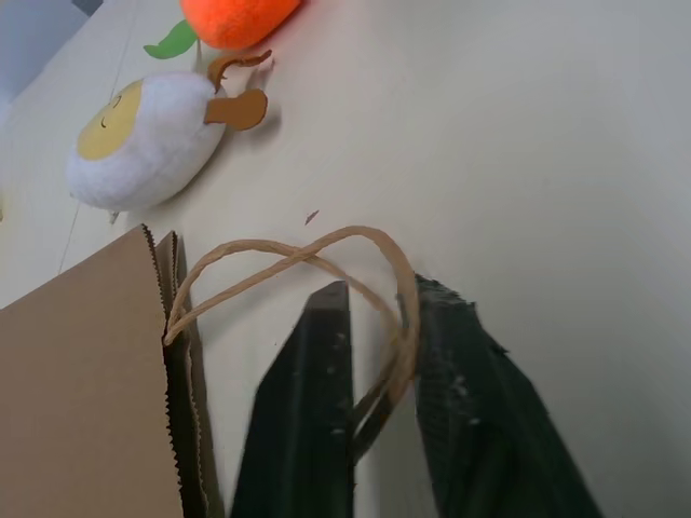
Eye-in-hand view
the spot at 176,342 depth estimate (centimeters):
14.9
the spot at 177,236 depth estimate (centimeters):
19.7
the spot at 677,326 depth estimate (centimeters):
8.3
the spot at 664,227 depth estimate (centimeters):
9.1
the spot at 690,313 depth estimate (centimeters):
8.3
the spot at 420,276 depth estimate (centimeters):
9.7
